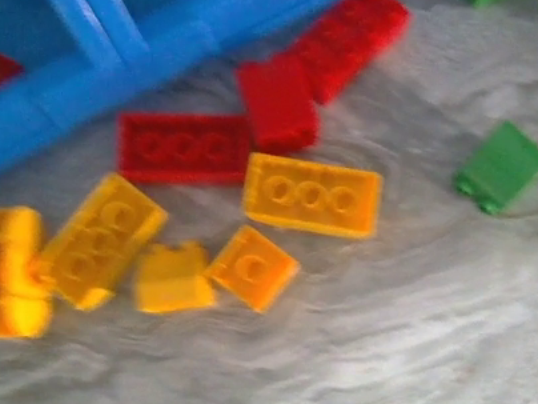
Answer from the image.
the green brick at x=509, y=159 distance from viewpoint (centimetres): 26
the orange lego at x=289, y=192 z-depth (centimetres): 26
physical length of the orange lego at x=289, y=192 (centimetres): 7
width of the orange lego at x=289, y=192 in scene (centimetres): 3
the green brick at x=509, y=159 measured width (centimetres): 4
